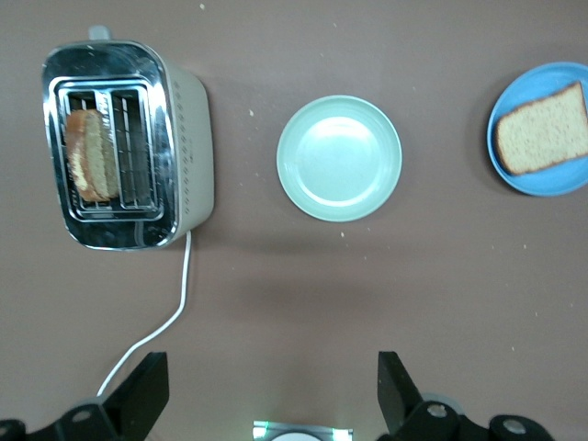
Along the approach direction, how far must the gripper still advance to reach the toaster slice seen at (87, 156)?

23.4 cm

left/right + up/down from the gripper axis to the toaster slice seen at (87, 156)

Left by 22.0 cm, up by 11.7 cm

